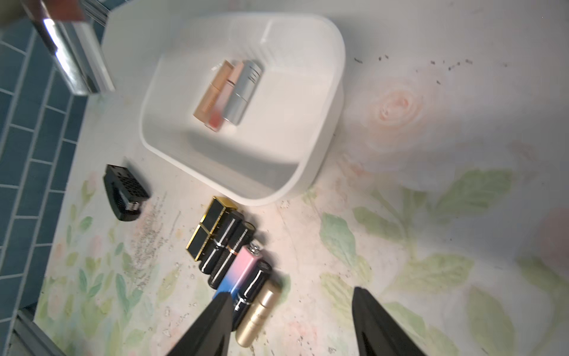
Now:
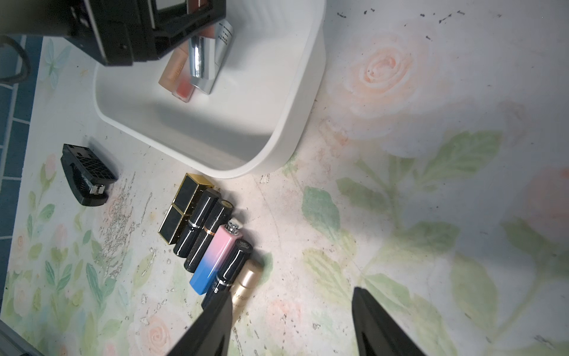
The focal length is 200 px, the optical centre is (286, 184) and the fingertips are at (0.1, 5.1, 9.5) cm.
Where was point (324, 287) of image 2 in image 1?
[340, 311]
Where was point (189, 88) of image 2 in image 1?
[219, 120]
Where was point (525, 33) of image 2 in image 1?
[530, 81]
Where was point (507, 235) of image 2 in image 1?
[522, 271]
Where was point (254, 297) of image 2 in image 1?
[271, 317]
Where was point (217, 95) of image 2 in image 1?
[244, 127]
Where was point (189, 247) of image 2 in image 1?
[213, 265]
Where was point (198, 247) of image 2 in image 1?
[222, 265]
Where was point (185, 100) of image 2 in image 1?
[215, 130]
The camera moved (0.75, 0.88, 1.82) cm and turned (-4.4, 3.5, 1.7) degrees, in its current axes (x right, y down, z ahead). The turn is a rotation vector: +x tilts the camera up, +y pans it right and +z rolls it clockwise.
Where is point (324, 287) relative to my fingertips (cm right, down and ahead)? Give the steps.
Same point in image 1: (340, 311)
Lens distortion: small
Without the rotation = (340, 311) rotated by (4.4, -3.5, -1.7) degrees = (328, 287)
Shift in x = 328 - 324 = 4 px, too small to triangulate
Estimated depth: about 17.9 cm
Right of the camera: about 3.4 cm
Down from the camera: about 8.5 cm
Offset = (right, down, depth) - fingertips = (3.4, 8.5, 17.9) - (0.1, 5.1, 9.5) = (3.3, 3.4, 8.4) cm
Between the fingers? no
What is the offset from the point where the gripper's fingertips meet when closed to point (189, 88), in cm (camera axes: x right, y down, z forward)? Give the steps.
Same point in image 1: (219, 120)
Lens distortion: small, but non-square pixels can throw off triangulation
Estimated depth: about 24.4 cm
Right of the camera: about -11.9 cm
Down from the camera: about -10.9 cm
Offset = (right, down, depth) - fingertips = (-11.9, -10.9, 24.4) - (0.1, 5.1, 9.5) = (-12.0, -16.0, 14.9) cm
Between the fingers? no
